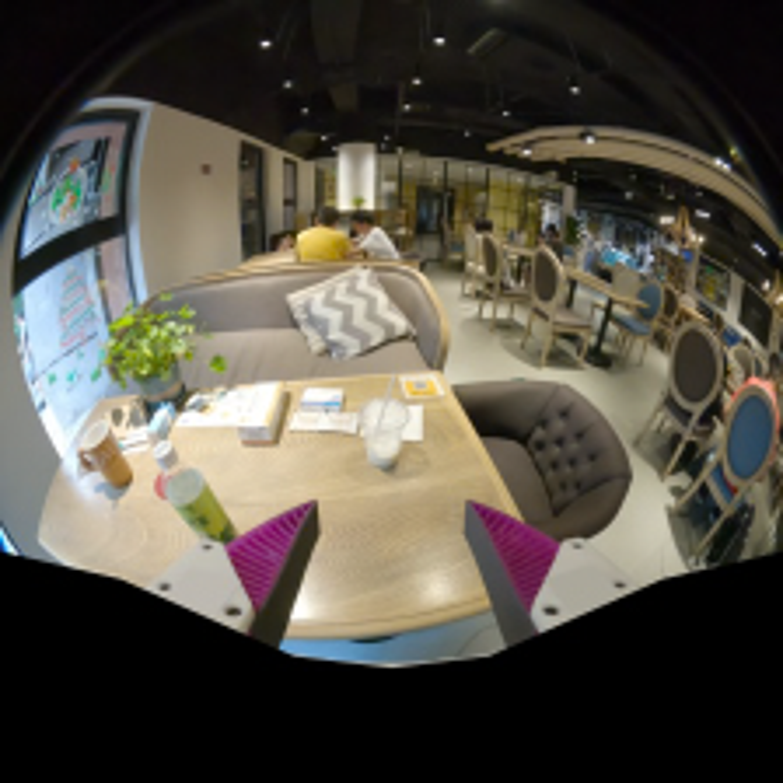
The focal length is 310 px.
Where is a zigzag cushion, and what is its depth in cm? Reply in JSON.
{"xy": [344, 316], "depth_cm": 135.2}
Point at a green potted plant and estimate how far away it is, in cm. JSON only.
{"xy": [152, 340], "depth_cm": 55.3}
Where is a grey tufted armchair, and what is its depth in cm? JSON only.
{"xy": [554, 449], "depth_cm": 85.0}
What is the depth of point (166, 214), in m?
1.467
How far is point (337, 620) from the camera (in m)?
0.315
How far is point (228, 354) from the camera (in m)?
1.329
